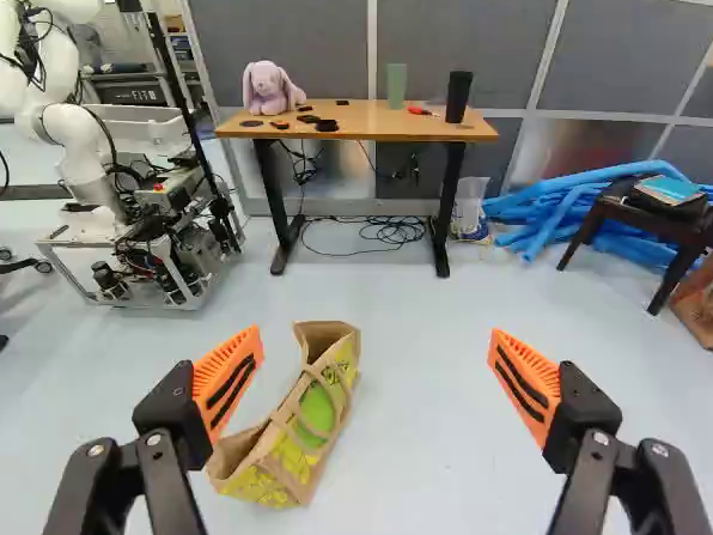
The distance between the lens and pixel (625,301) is 1182 mm.
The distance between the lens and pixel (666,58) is 1191 mm.
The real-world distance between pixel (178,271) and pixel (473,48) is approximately 1520 mm.
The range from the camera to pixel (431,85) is 1341 mm.
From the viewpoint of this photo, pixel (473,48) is 1241 mm away.
